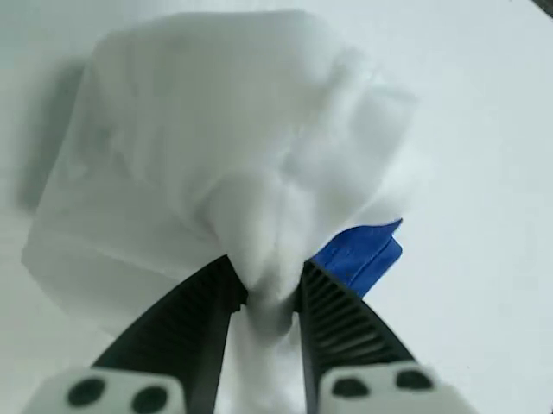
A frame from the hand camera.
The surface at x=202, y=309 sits 0.104 meters from the camera.
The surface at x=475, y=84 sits 0.300 meters from the camera.
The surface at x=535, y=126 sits 0.320 meters from the camera.
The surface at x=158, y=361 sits 0.084 meters from the camera.
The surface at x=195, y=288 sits 0.112 meters from the camera.
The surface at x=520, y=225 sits 0.325 meters from the camera.
